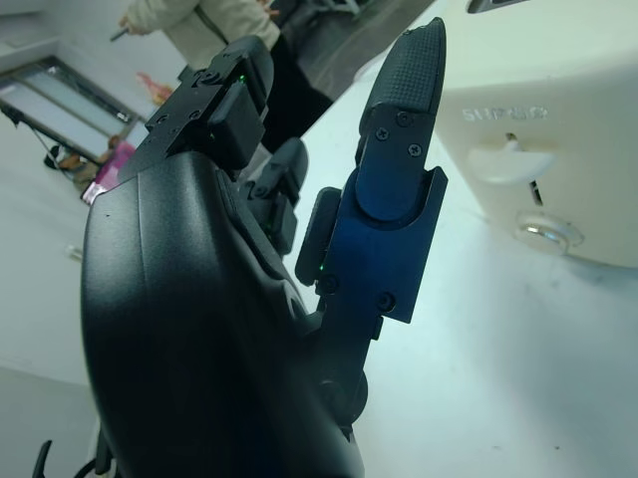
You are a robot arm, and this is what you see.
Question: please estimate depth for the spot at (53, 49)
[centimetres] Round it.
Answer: 298 centimetres

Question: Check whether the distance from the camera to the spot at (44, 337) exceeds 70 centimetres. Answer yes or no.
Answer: yes

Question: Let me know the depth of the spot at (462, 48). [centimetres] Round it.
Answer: 13 centimetres

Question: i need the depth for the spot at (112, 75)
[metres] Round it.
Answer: 3.15 metres

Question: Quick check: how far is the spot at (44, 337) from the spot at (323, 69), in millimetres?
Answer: 2577 millimetres

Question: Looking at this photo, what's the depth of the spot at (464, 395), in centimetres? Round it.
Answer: 21 centimetres

